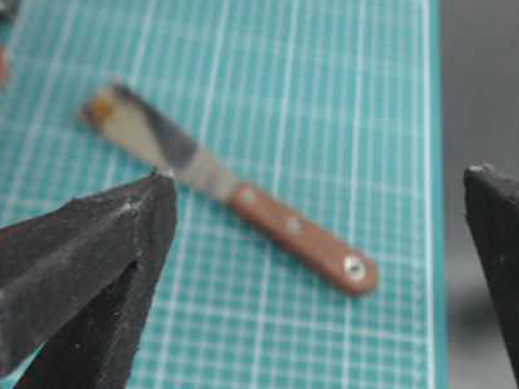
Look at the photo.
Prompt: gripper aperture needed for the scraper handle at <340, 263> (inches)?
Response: 0.9 inches

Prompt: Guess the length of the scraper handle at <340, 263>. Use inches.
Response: 3.9 inches

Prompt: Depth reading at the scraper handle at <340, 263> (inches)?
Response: 18.3 inches

